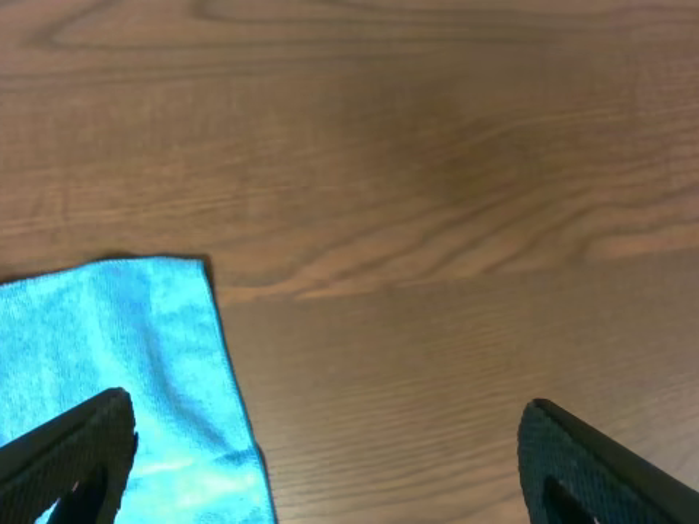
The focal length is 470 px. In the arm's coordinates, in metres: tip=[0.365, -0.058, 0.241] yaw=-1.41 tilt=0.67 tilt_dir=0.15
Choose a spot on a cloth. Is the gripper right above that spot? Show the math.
Cloth: at (85, 329)
Going straight down, the gripper lands at: (322, 393)
Gap right in the picture ≈ -0.172 m
Gap up in the picture ≈ 0.042 m
Picture right, in the arm's axes = (cos(yaw), sin(yaw)) = (cos(-1.41), sin(-1.41)) = (0.160, -0.987)
Picture up, in the arm's axes = (-sin(yaw), cos(yaw)) = (0.987, 0.160)
Move = gap right · picture right + gap up · picture up = -0.172 · (0.160, -0.987) + 0.042 · (0.987, 0.160) = (0.014, 0.176) m
Goal = tip + move = (0.365, -0.058) + (0.014, 0.176) = (0.379, 0.118) m
Length of the move = √(0.014² + 0.176²) = 0.177 m
Lined up (within 0.02 m)? 0.177 ≥ 0.02, so no
